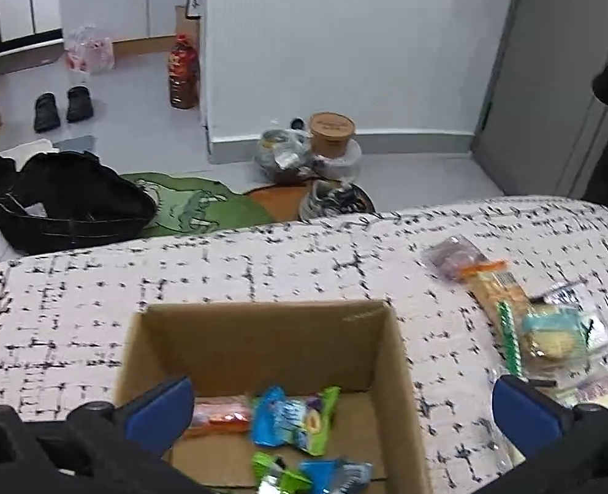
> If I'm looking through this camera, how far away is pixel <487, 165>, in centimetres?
~152.5 cm.
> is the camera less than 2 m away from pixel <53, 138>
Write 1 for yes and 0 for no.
1
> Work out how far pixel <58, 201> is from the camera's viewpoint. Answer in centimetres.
~91.2 cm.
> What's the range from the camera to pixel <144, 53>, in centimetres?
~220.4 cm.
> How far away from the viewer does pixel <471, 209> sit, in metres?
~0.496 m.
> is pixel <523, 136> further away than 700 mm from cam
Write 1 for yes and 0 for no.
1
